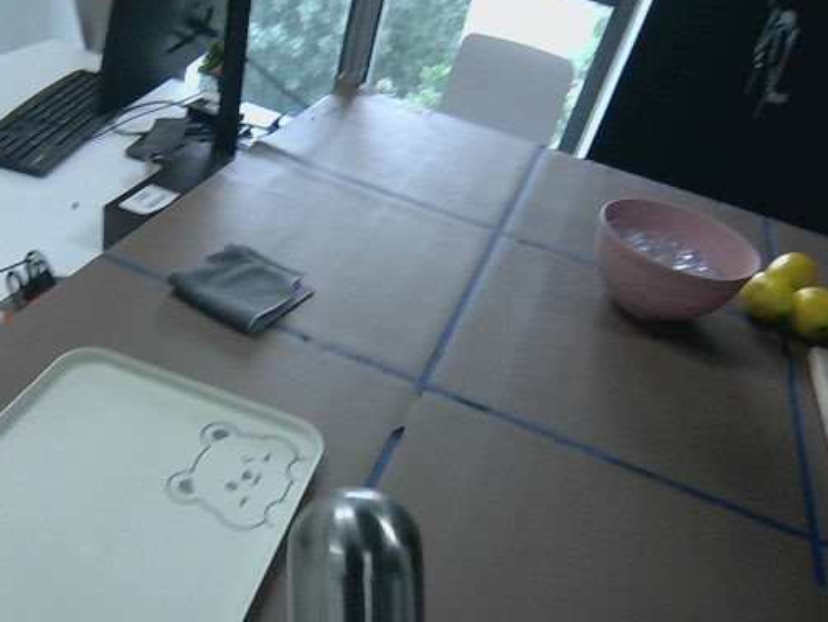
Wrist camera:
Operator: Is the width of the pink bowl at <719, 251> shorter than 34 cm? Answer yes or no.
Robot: Yes
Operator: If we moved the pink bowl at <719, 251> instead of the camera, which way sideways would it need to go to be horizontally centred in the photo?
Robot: Left
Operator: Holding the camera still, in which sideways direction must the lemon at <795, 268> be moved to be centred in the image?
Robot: Left
